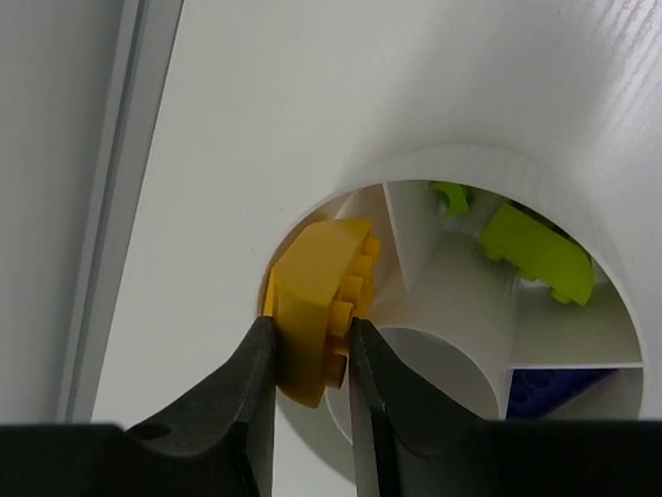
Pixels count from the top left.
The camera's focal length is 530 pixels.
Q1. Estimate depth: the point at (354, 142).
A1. It's 28.2 centimeters away.

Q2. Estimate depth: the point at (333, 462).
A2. It's 23.7 centimeters away.

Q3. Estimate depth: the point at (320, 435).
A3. It's 24.2 centimeters away.

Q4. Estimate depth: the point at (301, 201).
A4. It's 30.6 centimeters away.

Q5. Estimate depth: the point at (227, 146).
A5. It's 31.3 centimeters away.

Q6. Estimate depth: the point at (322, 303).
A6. It's 13.0 centimeters away.

